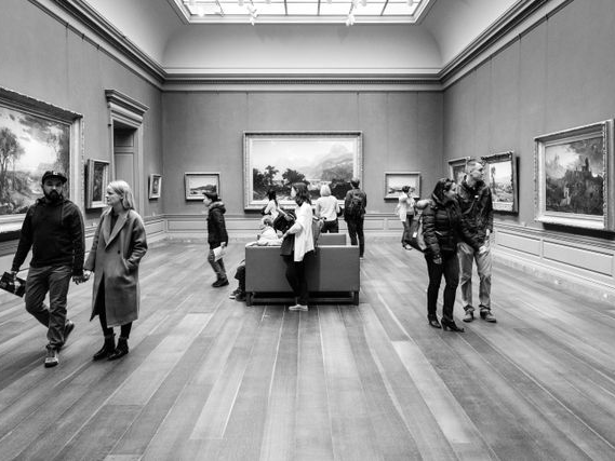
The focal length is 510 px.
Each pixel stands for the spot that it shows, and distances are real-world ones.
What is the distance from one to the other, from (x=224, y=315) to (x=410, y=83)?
44.0 ft

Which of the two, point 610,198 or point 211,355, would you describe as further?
point 610,198

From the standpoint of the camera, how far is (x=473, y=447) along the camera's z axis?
349cm

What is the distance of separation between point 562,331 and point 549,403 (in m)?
2.55

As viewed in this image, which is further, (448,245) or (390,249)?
(390,249)

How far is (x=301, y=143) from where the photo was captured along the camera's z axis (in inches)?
714

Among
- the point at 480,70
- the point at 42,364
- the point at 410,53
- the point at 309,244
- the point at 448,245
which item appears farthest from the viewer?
the point at 410,53

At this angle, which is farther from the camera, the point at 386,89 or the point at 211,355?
the point at 386,89

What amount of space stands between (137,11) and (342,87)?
7.28m

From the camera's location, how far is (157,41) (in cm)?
1631

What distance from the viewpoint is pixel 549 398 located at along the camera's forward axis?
436 centimetres

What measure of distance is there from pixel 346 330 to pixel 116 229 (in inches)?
124

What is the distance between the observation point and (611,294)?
8.21 metres

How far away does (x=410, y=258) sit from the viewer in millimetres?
13739

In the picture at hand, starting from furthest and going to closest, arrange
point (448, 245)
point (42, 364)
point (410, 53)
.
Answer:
point (410, 53) → point (448, 245) → point (42, 364)

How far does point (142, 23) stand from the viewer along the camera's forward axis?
47.9 feet

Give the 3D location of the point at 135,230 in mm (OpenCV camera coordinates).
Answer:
(-1808, 0, 5288)

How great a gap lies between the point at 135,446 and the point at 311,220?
4.67m

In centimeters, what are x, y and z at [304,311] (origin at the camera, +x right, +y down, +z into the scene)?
(-5, 123, 771)

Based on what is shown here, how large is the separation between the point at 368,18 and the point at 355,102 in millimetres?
2764

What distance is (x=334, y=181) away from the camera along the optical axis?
18.2 metres

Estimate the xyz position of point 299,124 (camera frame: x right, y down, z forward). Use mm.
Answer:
(-275, -3801, 18170)

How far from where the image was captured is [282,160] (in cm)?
1811
